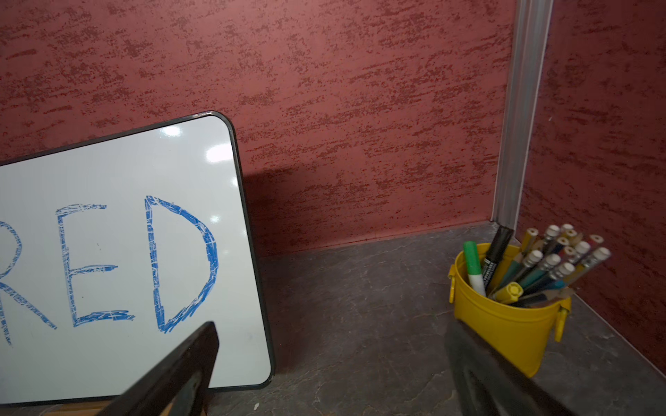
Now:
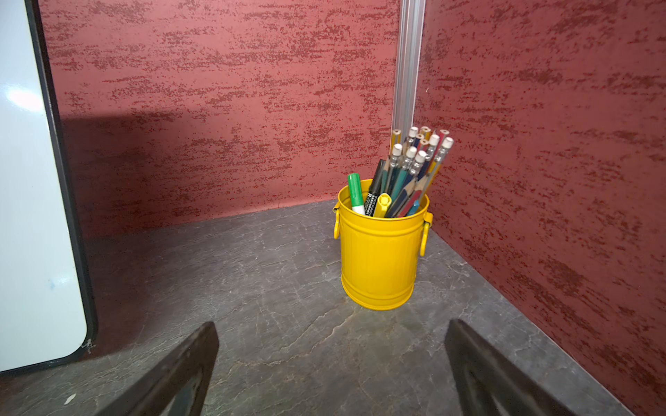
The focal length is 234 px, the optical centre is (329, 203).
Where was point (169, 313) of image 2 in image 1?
[305, 345]
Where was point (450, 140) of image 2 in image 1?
[603, 251]
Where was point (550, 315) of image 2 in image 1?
out of view
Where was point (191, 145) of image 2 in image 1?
[304, 191]
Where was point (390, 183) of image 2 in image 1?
[522, 275]
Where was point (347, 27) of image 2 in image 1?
[449, 66]
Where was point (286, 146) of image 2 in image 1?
[384, 184]
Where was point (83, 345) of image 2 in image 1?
[268, 379]
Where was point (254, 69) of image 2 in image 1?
[357, 123]
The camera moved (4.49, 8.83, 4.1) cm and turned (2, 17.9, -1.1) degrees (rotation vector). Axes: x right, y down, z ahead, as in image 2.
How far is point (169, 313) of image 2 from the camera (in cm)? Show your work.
In image 1: (305, 345)
Lens distortion: small, but non-square pixels can throw off triangulation
Depth: about 27.8 cm
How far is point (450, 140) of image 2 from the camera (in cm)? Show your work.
In image 1: (603, 251)
Lens distortion: small
Without the rotation = (603, 251) rotated by (-2, -17.9, 1.1) degrees = (473, 251)
Parallax in y = 251 - 140 = 111 px
Pixels from centre = 251 - 203 = 48 px
Depth = (focal length * move down - pixels from centre * move ahead) / parallax = (234 * 8.83 - 48 * 4.1) / 111 = (2066.22 - 196.8) / 111 = 1869.42 / 111 = 16.8 cm
